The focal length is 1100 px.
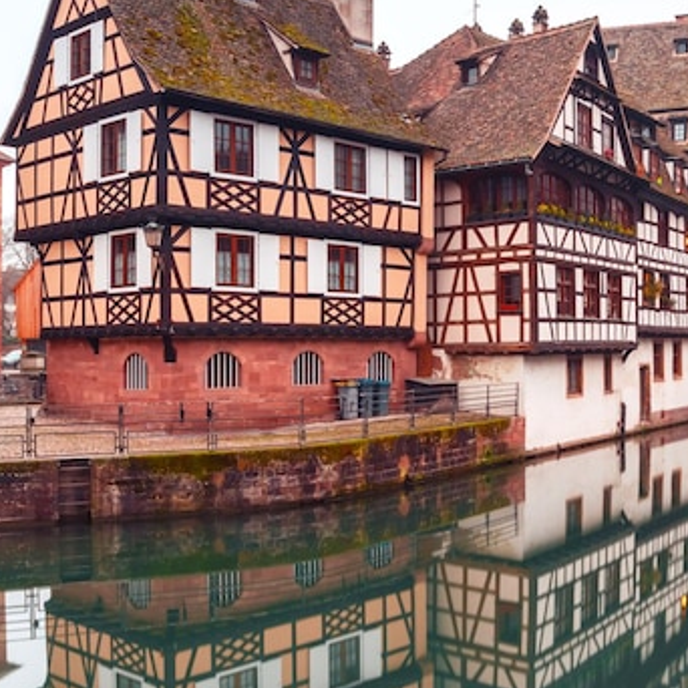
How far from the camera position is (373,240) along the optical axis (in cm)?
2810

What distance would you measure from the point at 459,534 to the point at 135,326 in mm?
9252

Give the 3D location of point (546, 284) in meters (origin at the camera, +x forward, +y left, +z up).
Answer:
(30.43, -5.57, 1.62)

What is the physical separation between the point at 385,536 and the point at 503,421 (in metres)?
10.1

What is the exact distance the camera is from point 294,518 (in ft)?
66.5

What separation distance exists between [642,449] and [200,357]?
53.3ft

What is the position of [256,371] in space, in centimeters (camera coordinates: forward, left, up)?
(2548, 200, -64)

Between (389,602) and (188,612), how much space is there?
107 inches

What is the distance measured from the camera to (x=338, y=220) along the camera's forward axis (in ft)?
89.3

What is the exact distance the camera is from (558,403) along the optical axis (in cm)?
3188

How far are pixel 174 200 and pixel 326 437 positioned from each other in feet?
19.7

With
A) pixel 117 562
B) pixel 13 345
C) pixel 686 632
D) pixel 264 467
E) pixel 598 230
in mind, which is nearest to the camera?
pixel 686 632

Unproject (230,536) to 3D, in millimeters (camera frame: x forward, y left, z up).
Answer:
(18632, 1937, -3270)

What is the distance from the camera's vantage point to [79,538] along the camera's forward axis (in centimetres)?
1819

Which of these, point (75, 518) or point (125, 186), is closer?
point (75, 518)

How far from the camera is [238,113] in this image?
25131 millimetres

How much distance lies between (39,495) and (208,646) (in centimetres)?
708

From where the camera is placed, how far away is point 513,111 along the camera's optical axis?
31.0m

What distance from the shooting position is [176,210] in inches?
943

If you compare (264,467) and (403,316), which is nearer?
(264,467)

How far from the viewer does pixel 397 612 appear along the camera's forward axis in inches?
564

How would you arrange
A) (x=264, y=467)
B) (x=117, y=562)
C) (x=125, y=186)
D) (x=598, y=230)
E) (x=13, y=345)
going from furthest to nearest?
(x=13, y=345) → (x=598, y=230) → (x=125, y=186) → (x=264, y=467) → (x=117, y=562)

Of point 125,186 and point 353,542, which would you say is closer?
point 353,542
